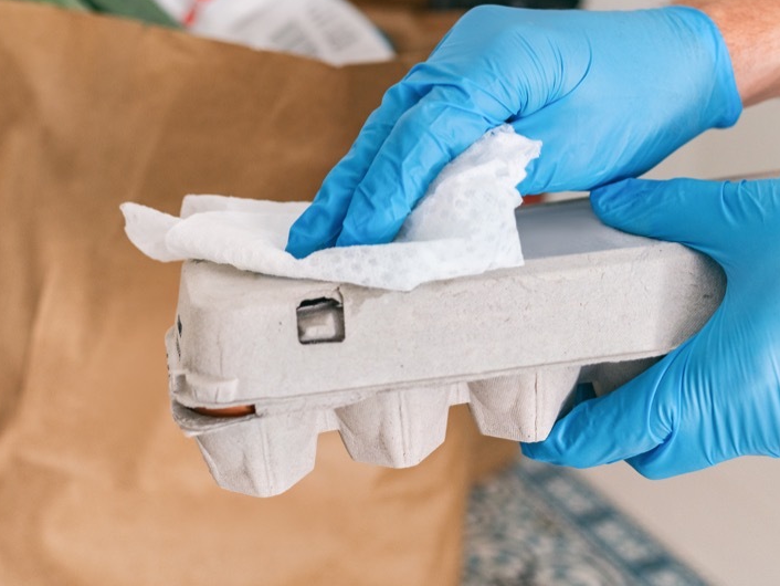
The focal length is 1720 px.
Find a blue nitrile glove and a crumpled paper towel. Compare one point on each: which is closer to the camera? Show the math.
Blue nitrile glove: pixel (546, 101), depth: about 73.5 cm
Crumpled paper towel: pixel (397, 265), depth: about 64.5 cm
Depths: 64.5 < 73.5
Closer: crumpled paper towel
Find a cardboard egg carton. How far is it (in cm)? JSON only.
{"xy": [424, 346], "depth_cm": 66.1}
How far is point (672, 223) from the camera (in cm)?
70.7
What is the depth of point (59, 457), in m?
0.854
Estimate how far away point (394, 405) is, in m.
0.687
